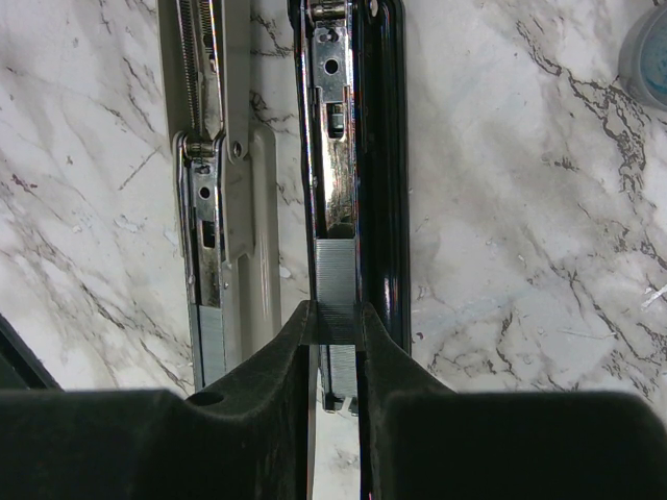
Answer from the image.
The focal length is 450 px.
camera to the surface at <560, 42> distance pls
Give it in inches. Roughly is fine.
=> around 5 inches
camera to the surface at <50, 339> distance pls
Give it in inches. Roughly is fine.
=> around 10 inches
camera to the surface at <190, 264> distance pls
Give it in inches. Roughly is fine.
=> around 7 inches
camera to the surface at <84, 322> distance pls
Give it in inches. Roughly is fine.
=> around 10 inches
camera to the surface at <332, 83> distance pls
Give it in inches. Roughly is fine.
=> around 5 inches
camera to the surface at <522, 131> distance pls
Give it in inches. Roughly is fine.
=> around 6 inches
